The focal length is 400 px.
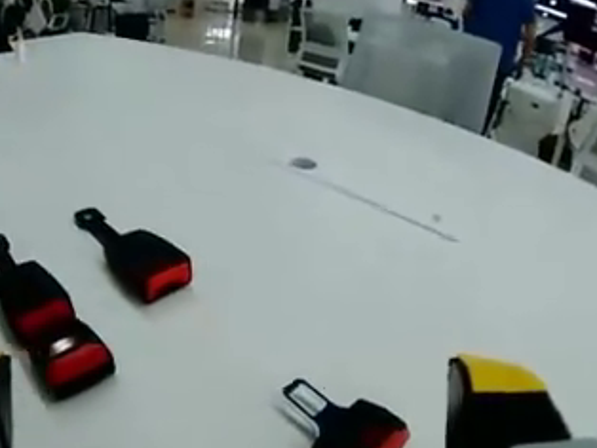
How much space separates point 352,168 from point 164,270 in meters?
0.39

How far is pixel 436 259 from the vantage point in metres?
0.44

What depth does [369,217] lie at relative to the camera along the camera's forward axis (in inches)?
19.27

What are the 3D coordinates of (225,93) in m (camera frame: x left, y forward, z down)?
(0.158, 0.853, -0.290)

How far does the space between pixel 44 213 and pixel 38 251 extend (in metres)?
0.07

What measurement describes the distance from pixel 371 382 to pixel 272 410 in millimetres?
78

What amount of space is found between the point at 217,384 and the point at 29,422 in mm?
127

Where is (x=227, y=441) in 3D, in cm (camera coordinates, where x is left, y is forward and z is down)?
(3.7, 21.8, 13.4)

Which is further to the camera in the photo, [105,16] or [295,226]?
[105,16]

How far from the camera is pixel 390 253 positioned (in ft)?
1.42

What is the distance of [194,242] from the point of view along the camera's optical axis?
37.9cm

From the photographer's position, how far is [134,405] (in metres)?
0.22

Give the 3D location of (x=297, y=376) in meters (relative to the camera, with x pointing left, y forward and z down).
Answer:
(-0.003, 0.273, 0.109)

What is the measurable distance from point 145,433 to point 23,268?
0.16 meters

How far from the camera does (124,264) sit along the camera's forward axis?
0.975 ft

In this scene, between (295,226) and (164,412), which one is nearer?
(164,412)

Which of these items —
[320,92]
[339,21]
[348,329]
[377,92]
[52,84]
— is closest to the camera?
[348,329]

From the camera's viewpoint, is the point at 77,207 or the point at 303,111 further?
the point at 303,111

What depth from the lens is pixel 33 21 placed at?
3936mm

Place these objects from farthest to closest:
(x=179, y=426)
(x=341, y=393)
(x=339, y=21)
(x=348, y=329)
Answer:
(x=339, y=21) → (x=348, y=329) → (x=341, y=393) → (x=179, y=426)

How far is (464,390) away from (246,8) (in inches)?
257.12

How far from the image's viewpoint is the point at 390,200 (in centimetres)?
53.9

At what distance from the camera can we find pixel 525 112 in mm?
2559
